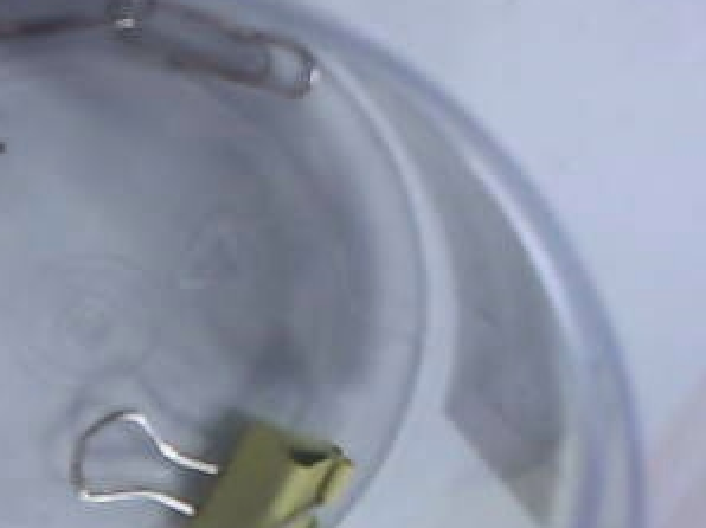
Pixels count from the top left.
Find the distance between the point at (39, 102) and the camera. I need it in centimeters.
13.7
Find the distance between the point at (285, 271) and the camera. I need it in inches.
5.9
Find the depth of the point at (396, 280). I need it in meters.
0.155
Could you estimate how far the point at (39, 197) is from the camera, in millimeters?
140
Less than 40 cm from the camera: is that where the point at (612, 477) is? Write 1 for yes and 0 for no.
1
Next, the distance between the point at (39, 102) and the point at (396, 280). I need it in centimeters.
5.5
